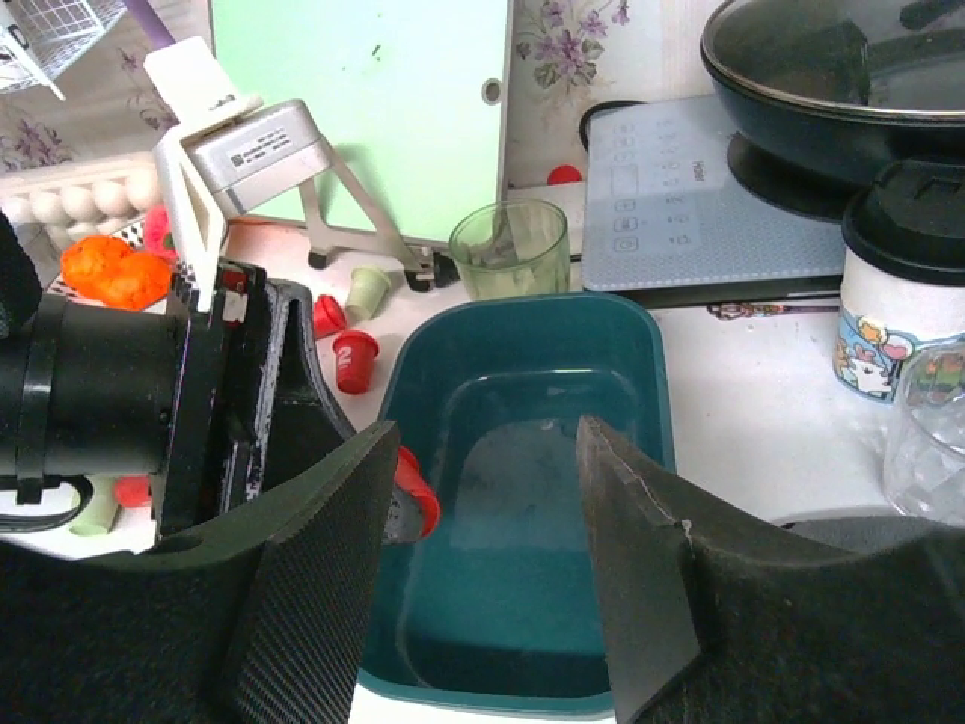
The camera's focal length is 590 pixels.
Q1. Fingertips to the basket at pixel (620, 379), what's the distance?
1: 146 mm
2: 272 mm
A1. 2: 272 mm

